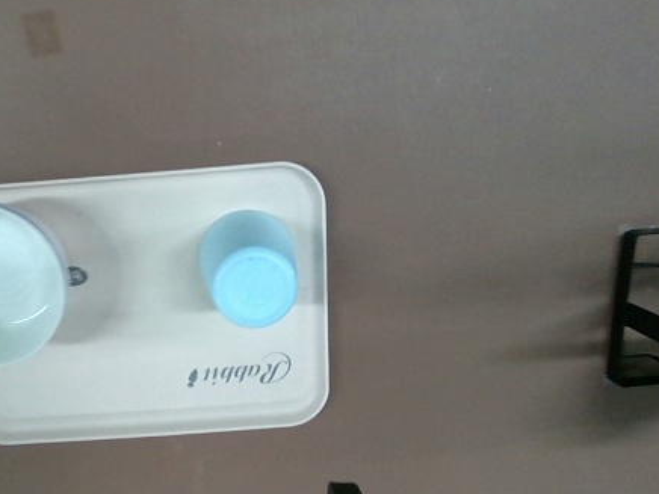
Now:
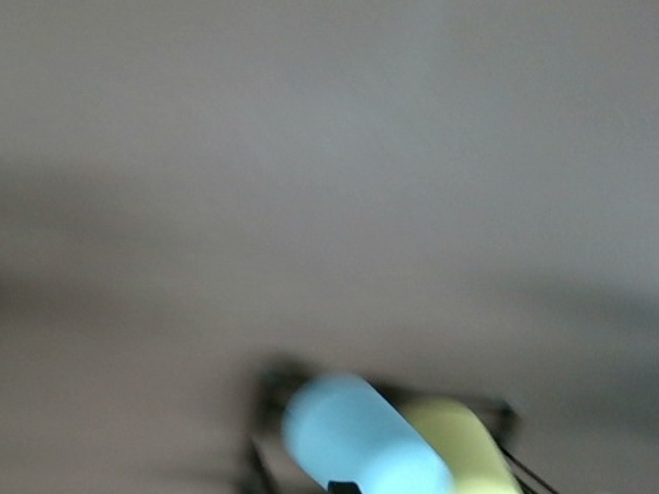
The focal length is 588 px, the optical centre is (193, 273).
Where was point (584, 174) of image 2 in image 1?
out of view
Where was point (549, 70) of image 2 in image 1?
out of view
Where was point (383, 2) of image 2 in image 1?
out of view
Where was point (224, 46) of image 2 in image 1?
out of view
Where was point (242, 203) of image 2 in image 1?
[584, 46]
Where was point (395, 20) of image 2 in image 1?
out of view
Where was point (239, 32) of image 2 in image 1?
out of view
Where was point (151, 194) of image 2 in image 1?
[484, 62]
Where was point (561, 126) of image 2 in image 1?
out of view
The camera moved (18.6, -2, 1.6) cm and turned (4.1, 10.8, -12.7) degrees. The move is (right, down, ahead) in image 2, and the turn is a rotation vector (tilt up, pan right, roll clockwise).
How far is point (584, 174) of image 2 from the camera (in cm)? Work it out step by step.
Same point in image 1: out of view, so can't triangulate
Depth by eye ≈ 48.4 cm
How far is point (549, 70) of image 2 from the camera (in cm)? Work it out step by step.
Same point in image 1: out of view, so can't triangulate
Depth by eye ≈ 46.1 cm
